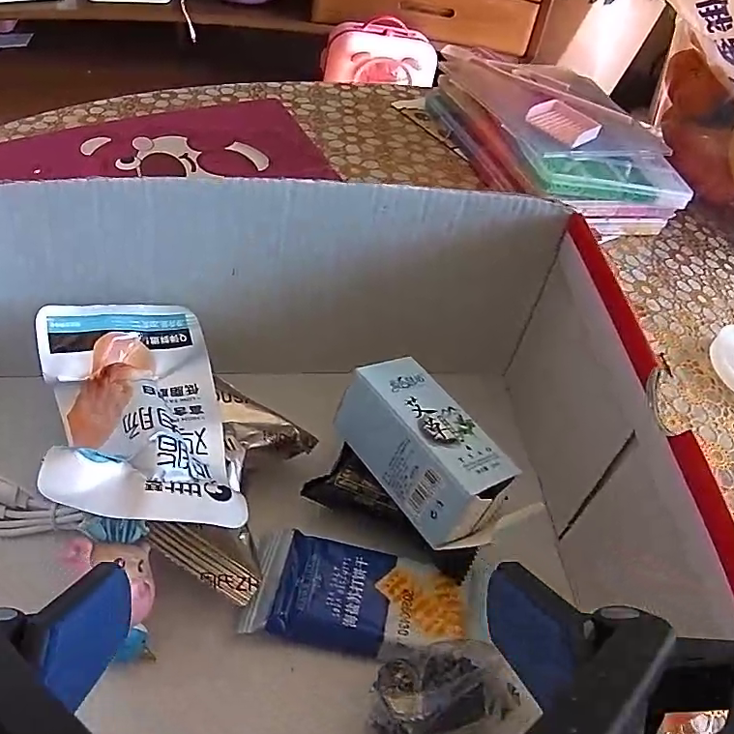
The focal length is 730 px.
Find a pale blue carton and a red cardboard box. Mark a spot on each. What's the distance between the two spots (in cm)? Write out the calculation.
Pale blue carton: pixel (420, 450), depth ~ 25.9 cm
Red cardboard box: pixel (618, 300), depth ~ 26.2 cm
Difference in the image plane ~ 9.8 cm
Depth difference = 26.2 - 25.9 = 0.3 cm
Straight-line distance = sqrt(difference in the image plane**2 + depth difference**2) = sqrt(9.8**2 + 0.3**2) = 9.8 cm
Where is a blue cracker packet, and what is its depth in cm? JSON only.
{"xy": [347, 604], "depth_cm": 26.6}
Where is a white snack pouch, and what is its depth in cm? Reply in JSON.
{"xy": [134, 416], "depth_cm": 25.5}
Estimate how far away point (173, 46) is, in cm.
162.6
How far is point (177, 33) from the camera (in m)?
1.650
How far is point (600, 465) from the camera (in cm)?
27.6
